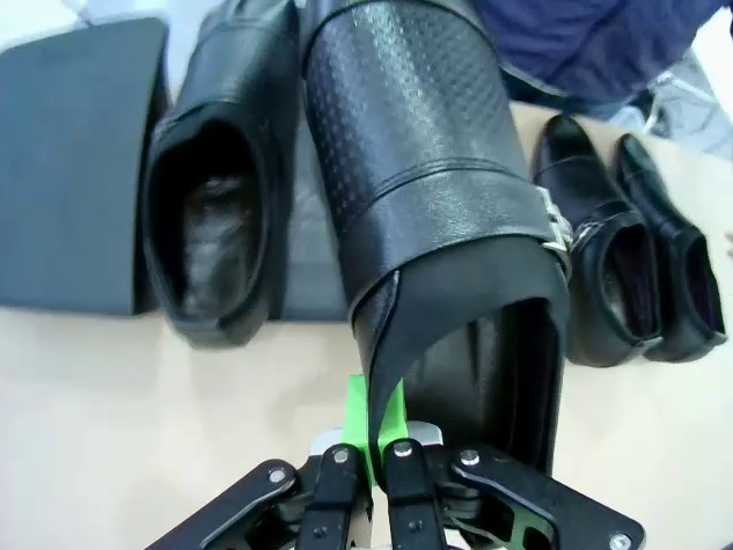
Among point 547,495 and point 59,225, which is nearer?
point 547,495

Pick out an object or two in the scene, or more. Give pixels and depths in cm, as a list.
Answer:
- glossy black shoe (432,205): 9.8 cm

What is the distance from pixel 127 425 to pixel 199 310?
0.672 feet

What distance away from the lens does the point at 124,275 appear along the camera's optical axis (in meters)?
0.280

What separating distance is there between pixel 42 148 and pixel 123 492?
311 mm

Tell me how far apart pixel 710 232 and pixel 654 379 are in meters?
0.247

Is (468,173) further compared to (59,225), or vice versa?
(59,225)

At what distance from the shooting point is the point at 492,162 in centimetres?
10.5

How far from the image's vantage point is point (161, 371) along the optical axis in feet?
1.090

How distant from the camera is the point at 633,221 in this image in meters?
0.312

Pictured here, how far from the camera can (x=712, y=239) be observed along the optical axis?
447 millimetres

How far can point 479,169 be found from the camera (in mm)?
103

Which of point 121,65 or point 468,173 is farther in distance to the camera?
point 121,65

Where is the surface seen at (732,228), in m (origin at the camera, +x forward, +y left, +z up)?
(0.460, -0.555, 0.073)

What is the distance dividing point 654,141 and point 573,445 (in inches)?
16.40

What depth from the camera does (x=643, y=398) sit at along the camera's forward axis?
381 millimetres

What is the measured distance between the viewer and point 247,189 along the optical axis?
236 millimetres

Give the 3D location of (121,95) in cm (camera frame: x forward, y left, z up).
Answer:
(27.6, 19.8, 14.5)
